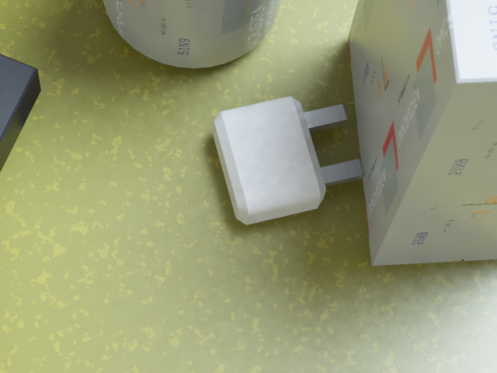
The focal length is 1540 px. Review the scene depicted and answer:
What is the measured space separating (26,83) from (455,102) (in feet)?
0.624

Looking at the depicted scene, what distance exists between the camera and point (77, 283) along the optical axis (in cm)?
54.6

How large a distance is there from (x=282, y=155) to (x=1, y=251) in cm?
10.5

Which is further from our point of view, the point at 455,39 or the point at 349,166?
the point at 349,166

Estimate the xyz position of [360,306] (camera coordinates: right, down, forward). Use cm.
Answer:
(4.0, 4.3, 54.9)

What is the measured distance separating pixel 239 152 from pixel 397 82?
0.081 meters

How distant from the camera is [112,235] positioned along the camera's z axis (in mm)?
553

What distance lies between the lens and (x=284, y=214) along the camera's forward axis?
552 millimetres

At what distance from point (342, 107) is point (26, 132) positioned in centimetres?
11.6

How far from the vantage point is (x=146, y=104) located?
0.571 meters

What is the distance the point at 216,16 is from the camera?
1.745 feet

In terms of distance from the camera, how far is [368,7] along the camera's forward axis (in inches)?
21.03

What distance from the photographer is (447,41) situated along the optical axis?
410mm

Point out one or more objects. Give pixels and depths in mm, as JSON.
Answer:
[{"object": "plug", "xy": [277, 158], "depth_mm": 547}]

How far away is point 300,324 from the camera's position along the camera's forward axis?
1.790ft

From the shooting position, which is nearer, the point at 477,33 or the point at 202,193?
the point at 477,33

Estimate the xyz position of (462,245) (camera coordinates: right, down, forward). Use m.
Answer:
(0.075, 0.020, 0.538)

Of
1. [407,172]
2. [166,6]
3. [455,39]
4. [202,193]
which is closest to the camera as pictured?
[455,39]
